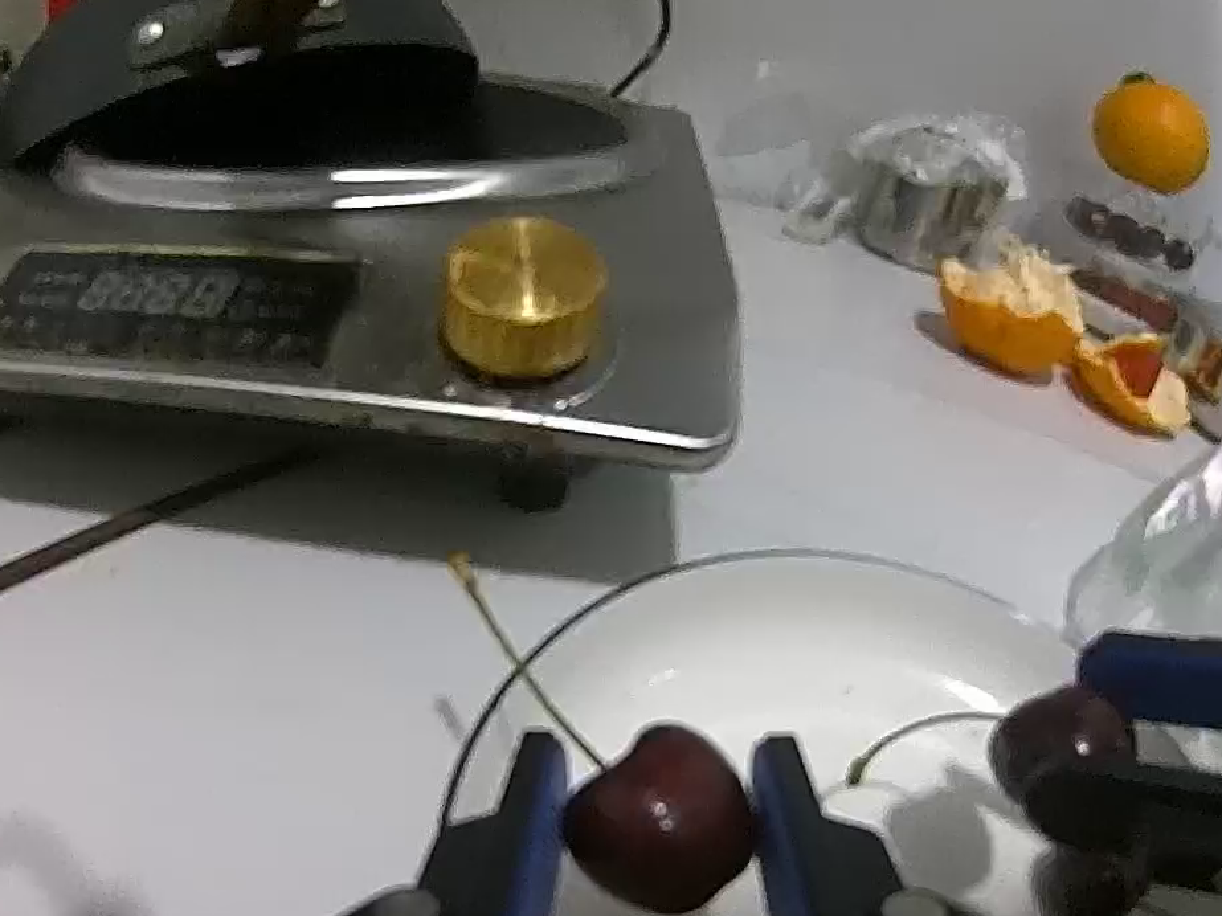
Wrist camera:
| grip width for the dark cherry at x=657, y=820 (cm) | 2.6 |
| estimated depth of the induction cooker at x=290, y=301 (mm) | 194 |
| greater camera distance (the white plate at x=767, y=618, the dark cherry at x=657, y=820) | white plate |
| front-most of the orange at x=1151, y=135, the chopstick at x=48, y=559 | chopstick |
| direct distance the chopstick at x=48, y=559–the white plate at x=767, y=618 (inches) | 8.4 |
